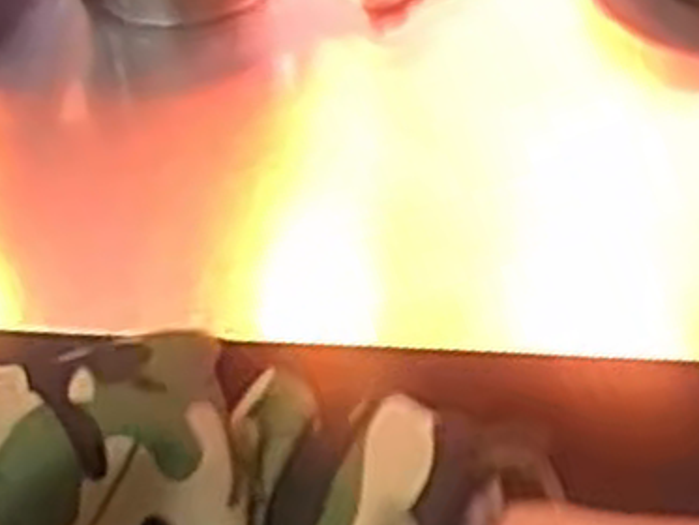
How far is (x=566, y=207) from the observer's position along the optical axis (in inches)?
42.14

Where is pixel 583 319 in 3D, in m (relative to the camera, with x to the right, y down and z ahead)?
(0.176, 0.043, 1.070)

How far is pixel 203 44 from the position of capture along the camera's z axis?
1098 mm

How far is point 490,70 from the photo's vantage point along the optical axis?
109.1 cm

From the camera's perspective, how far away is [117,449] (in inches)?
11.80

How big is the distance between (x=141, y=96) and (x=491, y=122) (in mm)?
265

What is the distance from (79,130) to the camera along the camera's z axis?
3.550 ft

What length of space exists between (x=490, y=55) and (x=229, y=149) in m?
0.229

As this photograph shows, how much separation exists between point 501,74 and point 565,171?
0.091m

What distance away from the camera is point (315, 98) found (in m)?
1.079

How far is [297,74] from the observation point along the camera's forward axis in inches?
42.60

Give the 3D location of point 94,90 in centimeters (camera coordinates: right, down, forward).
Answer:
(-19.1, -13.0, 110.2)

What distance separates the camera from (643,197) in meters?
1.050

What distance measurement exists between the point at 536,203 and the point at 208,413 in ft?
2.548

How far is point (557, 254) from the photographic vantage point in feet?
3.542

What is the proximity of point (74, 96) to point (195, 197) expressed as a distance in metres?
0.158

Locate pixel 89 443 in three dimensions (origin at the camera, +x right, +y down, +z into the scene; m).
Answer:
(-0.053, 0.037, 0.300)
